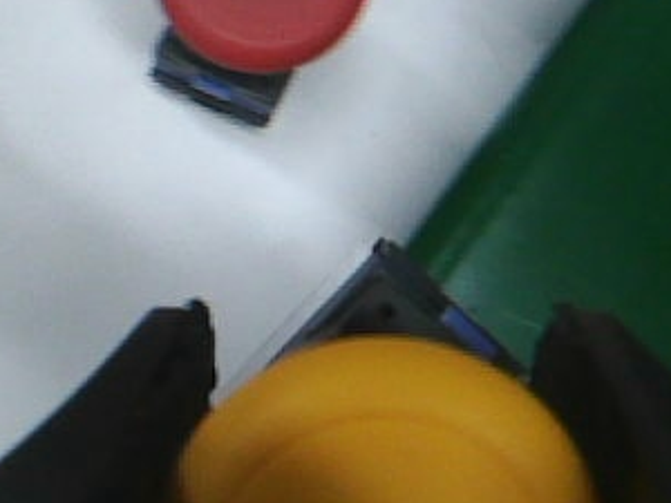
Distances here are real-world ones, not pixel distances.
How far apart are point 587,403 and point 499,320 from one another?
0.085 meters

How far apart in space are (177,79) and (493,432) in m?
0.156

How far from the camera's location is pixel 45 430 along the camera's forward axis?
96 millimetres

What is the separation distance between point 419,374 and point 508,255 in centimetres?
10.2

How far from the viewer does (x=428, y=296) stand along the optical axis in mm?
148

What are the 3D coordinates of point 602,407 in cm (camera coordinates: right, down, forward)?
(2.5, 1.5, 10.6)

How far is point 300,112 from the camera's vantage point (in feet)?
0.855

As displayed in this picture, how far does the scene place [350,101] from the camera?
0.860ft

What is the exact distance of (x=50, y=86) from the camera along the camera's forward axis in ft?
0.829

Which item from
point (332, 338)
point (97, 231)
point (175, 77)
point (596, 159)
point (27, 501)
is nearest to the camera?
point (27, 501)

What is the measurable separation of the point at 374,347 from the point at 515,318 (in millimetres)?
99

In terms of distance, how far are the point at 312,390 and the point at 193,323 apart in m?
0.030

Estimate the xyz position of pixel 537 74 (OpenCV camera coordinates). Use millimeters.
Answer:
(38, -33, 205)

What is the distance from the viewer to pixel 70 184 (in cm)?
25.3

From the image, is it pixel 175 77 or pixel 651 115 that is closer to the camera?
pixel 651 115

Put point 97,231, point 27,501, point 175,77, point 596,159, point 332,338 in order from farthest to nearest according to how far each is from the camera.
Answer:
1. point 97,231
2. point 175,77
3. point 596,159
4. point 332,338
5. point 27,501

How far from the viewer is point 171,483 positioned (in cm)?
10.6

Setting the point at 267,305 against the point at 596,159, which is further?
the point at 267,305

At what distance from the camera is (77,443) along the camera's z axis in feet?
0.305

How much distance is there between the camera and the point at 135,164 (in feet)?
0.836

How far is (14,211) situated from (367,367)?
172 mm

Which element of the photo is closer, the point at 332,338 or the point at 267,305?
the point at 332,338

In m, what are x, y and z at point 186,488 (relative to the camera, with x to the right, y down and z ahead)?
(-0.013, 0.020, 0.099)
